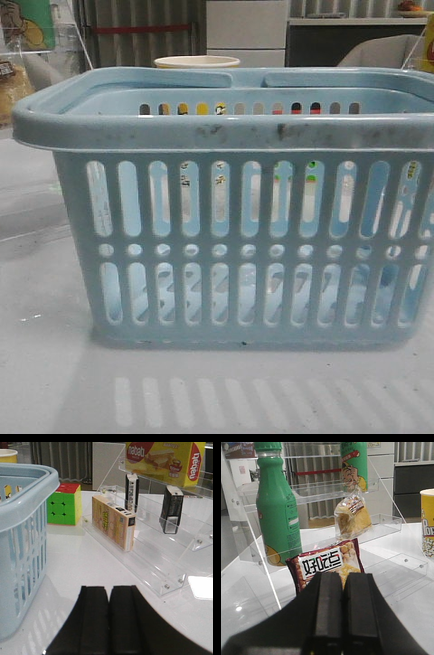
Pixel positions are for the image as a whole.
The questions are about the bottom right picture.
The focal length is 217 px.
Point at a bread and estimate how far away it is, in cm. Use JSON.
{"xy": [353, 517], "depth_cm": 45.2}
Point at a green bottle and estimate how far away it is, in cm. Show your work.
Pixel: (278, 508)
Edge pixels: (256, 505), (296, 500)
Span in pixels = √((296 - 256)² + (505 - 500)²) = 40 px
Real span ≈ 6.4 cm
Distance = focal length · real span / span in pixels = 217 · 6.4 / 40 = 34.7 cm
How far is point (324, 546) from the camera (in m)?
0.406
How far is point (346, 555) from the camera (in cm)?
39.7
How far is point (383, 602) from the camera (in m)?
0.089
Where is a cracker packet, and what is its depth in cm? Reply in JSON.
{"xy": [328, 564], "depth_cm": 37.3}
